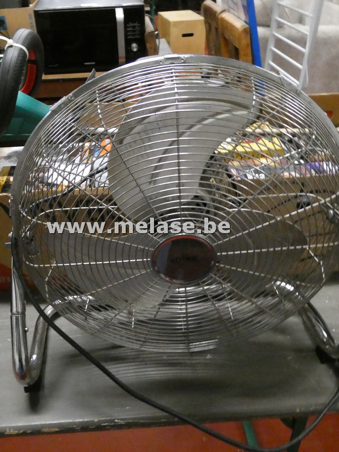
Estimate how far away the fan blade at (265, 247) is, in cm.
66.9
